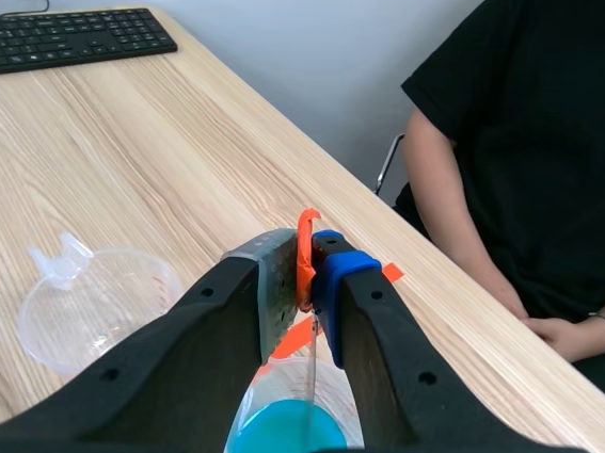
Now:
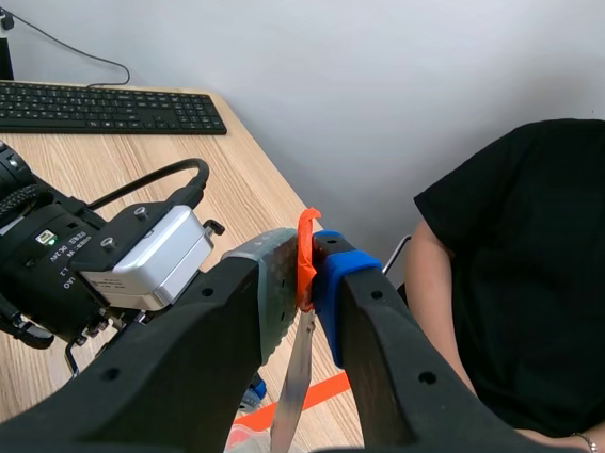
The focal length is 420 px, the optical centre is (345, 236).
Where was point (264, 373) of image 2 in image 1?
hidden
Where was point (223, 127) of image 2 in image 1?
[172, 42]
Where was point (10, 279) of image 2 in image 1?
out of view
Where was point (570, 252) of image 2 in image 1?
[586, 111]
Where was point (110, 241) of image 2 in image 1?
moved
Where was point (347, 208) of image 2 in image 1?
[329, 117]
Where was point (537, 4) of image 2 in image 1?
out of view
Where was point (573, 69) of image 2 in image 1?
out of view
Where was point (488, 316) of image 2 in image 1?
[502, 200]
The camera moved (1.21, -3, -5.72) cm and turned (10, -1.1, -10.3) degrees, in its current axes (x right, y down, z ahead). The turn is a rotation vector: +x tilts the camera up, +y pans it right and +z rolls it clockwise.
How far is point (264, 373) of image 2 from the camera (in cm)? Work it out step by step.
Match in image 1: hidden, so can't triangulate
Estimated depth ≈ 43.9 cm
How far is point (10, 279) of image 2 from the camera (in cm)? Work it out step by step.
Match in image 1: out of view, so can't triangulate
Estimated depth ≈ 21.0 cm
